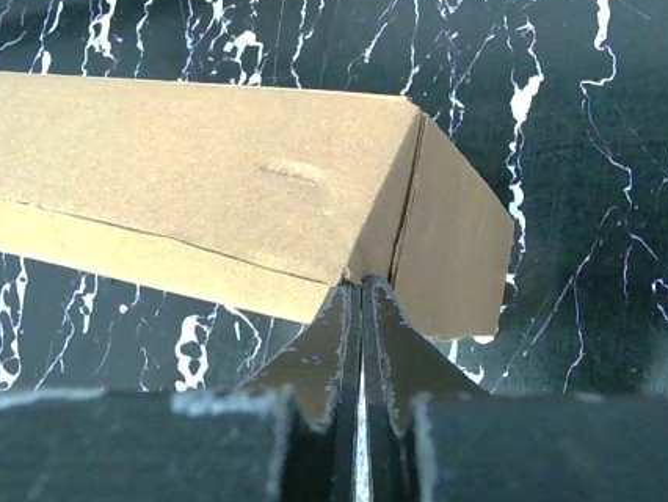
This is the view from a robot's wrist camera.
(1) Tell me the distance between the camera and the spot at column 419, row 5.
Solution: 0.359 m
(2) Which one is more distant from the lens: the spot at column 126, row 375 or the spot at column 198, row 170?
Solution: the spot at column 126, row 375
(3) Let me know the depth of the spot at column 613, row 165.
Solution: 0.305 m
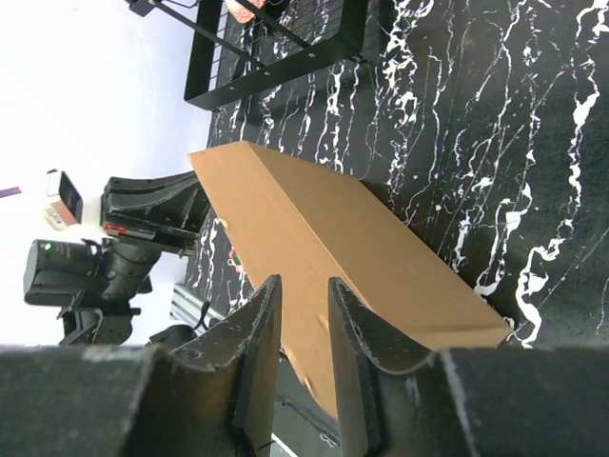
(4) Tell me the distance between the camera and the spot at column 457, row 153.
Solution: 0.404 m
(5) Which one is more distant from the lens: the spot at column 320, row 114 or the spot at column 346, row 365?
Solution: the spot at column 320, row 114
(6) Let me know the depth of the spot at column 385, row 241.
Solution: 0.355 m
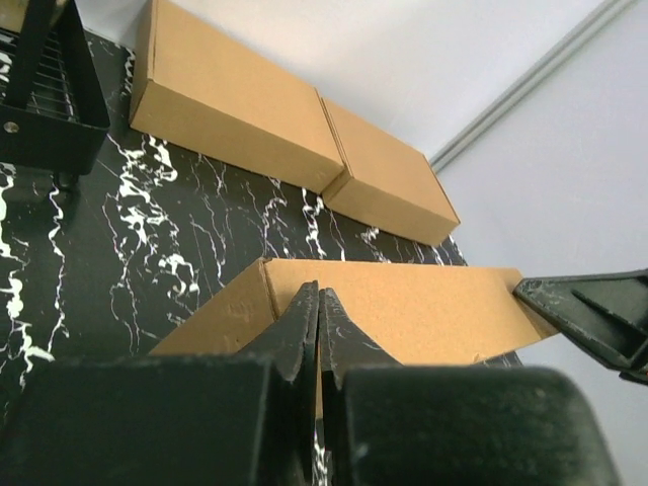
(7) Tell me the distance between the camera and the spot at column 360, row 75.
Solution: 0.671 m
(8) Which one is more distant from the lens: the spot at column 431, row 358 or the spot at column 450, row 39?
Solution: the spot at column 450, row 39
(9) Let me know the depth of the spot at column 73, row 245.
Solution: 0.303 m
